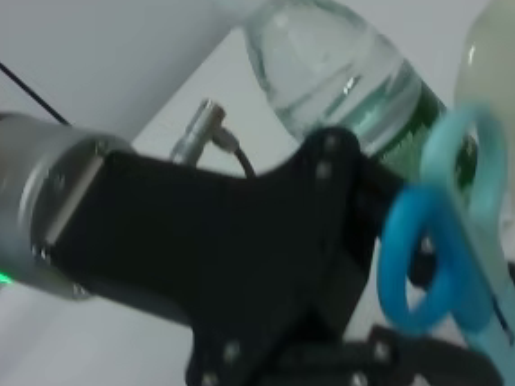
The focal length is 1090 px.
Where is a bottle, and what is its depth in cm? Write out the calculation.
Position in the image: (328, 69)
Edges: (280, 120), (356, 15)
Span in pixels = √((356 − 280)² + (120 − 15)²) = 130 px
Physical span ≈ 5.5 cm
Depth = focal length × physical span ÷ span in pixels = 1090 × 5.5 ÷ 130 = 46.1 cm
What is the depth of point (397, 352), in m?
0.30
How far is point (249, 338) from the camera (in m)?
0.32
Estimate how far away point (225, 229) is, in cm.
34.7
